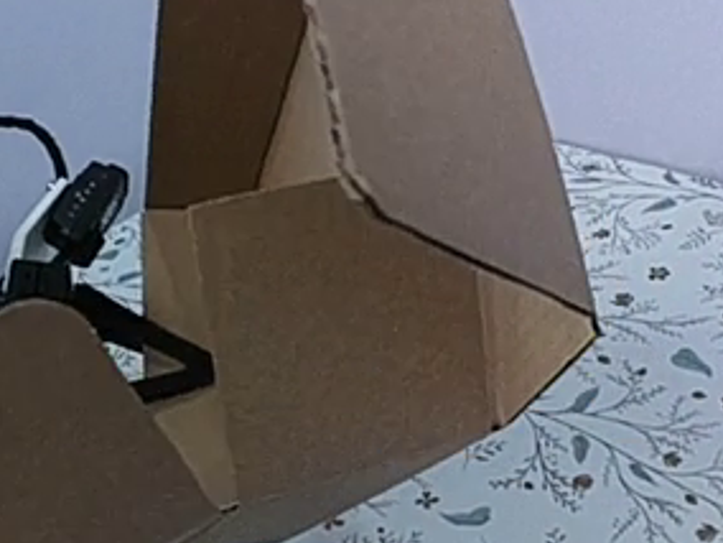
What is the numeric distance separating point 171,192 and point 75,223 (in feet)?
0.175

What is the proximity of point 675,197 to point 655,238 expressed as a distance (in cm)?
6.5

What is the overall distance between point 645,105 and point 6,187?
61.3cm

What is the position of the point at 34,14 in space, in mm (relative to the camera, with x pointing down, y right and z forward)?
(-256, -319, 788)

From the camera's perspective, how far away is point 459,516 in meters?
0.466

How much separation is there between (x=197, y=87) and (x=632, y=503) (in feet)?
1.014

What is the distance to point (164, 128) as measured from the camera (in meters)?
0.379

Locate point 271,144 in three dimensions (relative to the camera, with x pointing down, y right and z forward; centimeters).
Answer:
(-5.8, -4.1, 39.3)

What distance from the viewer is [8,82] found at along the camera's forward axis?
79.1 centimetres

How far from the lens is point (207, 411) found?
15.93 inches

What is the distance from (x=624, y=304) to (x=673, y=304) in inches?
1.35

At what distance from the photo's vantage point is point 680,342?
54.2 cm

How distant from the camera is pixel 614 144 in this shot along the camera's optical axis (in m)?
0.764

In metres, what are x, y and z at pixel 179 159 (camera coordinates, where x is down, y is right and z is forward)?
(-0.053, -0.085, 0.399)

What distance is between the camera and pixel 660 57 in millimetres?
680

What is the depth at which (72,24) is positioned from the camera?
822mm

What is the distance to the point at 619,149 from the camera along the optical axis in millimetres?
762
